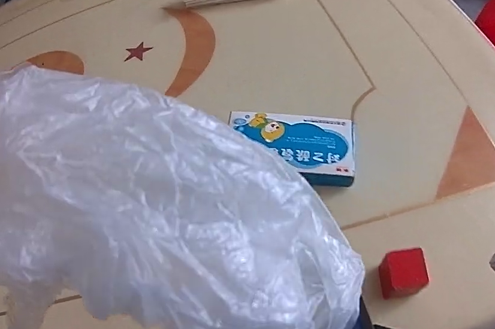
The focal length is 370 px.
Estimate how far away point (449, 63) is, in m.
0.393
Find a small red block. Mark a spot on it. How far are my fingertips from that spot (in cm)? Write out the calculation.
Where the fingertips would meet: pixel (294, 308), depth ≈ 13.1 cm
Small red block: pixel (402, 271), depth ≈ 25.2 cm
Forward = object depth - fingertip depth = 25.2 - 13.1 = 12.1 cm
Right of the fingertips ≈ 7.7 cm
Down from the fingertips ≈ 0.7 cm
Distance = sqrt(forward^2 + right^2 + down^2) = sqrt(12.1^2 + 7.7^2 + 0.7^2) = 14.4 cm
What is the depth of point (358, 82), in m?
0.371
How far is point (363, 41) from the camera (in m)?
0.403
